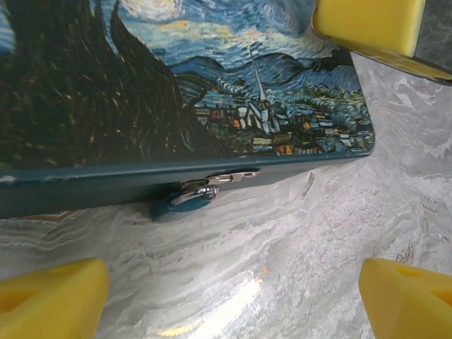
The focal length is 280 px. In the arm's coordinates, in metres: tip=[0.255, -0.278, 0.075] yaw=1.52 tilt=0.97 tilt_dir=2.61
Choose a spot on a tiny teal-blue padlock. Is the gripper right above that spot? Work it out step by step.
Tiny teal-blue padlock: pixel (175, 205)
Going straight down, the gripper lands at: (163, 272)
Gap right in the picture ≈ -0.007 m, ignoring height (the point only appears right of the landing spot because of the viewpoint)
Gap up in the picture ≈ 0.028 m
Picture right, in the arm's axes = (cos(yaw), sin(yaw)) = (cos(1.52), sin(1.52)) = (0.051, 0.999)
Picture up, in the arm's axes = (-sin(yaw), cos(yaw)) = (-0.999, 0.051)
Move = gap right × picture right + gap up × picture up = -0.007 × (0.051, 0.999) + 0.028 × (-0.999, 0.051) = (-0.028, -0.006) m
Target = tip + move = (0.255, -0.278) + (-0.028, -0.006) = (0.227, -0.284) m
Distance to move = √((-0.028)² + (-0.006)²) = 0.029 m
Lined up (within 0.02 m)? 0.029 ≥ 0.02, so no
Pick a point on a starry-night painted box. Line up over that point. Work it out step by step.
Starry-night painted box: pixel (141, 92)
Going straight down, the gripper lands at: (163, 272)
Gap right in the picture ≈ -0.039 m
Gap up in the picture ≈ 0.048 m
Picture right, in the arm's axes = (cos(yaw), sin(yaw)) = (cos(1.52), sin(1.52)) = (0.051, 0.999)
Picture up, in the arm's axes = (-sin(yaw), cos(yaw)) = (-0.999, 0.051)
Move = gap right × picture right + gap up × picture up = -0.039 × (0.051, 0.999) + 0.048 × (-0.999, 0.051) = (-0.050, -0.037) m
Target = tip + move = (0.255, -0.278) + (-0.050, -0.037) = (0.205, -0.315) m
Distance to move = √((-0.050)² + (-0.037)²) = 0.062 m
Lined up before moving (within 0.02 m)? 0.062 ≥ 0.02, so no
